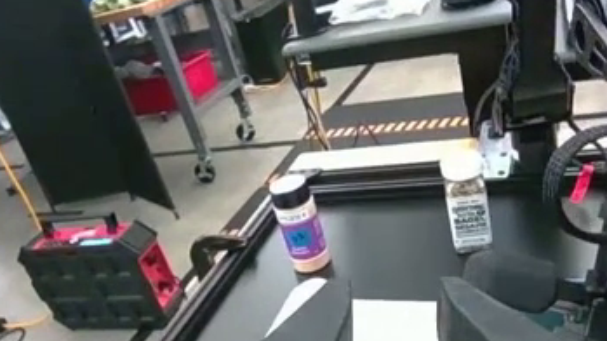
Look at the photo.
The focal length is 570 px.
Checking: how far is the spot at (220, 265) from my camera right now (m)?
about 0.72 m
Checking: how far is the spot at (42, 89) from my camera right now (m)?
about 3.14 m
Checking: how far is the spot at (251, 119) from my camera right now (m)?
about 4.07 m
Checking: how far is the spot at (350, 91) from my camera right now (m)?
about 3.94 m
Checking: how far is the spot at (35, 258) from my camera right now (m)?
about 2.15 m
Checking: how far is the spot at (21, 282) from my camera right now (m)?
about 2.81 m
What's the distance between the spot at (251, 119) and the spot at (42, 89) (m)?
about 1.39 m
How far is the spot at (595, 282) from me, looking through this camera (m)?
about 0.28 m
